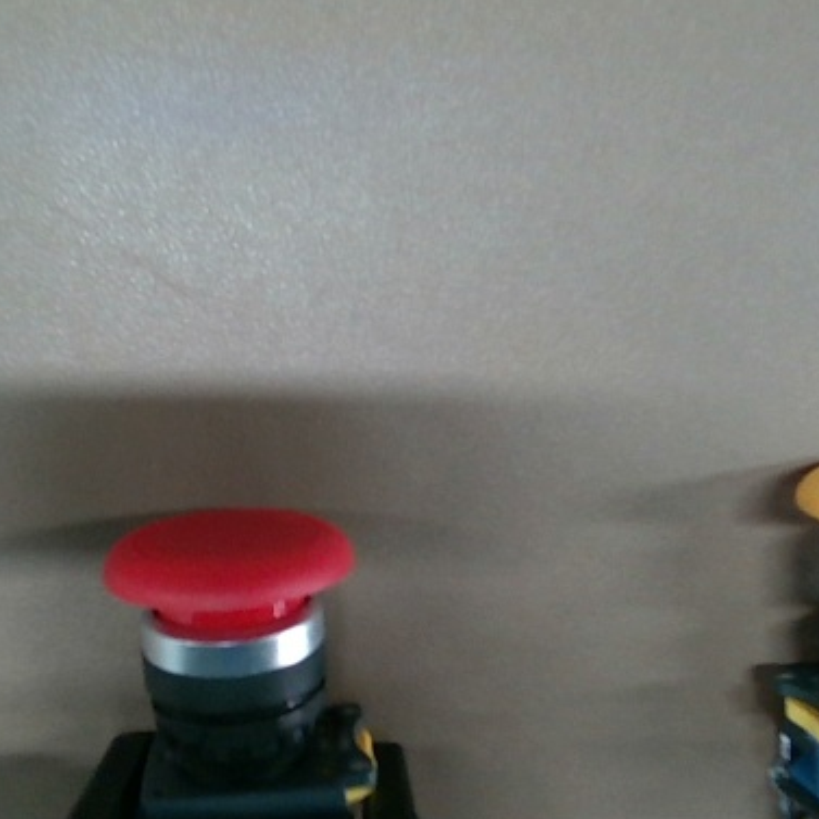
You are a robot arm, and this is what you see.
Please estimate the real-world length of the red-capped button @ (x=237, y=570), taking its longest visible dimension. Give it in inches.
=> Based on the photo, the length of the red-capped button @ (x=237, y=570) is estimated at 1.5 inches.
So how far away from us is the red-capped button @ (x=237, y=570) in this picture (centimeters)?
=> The red-capped button @ (x=237, y=570) appears at a camera distance of 12.3 centimeters.
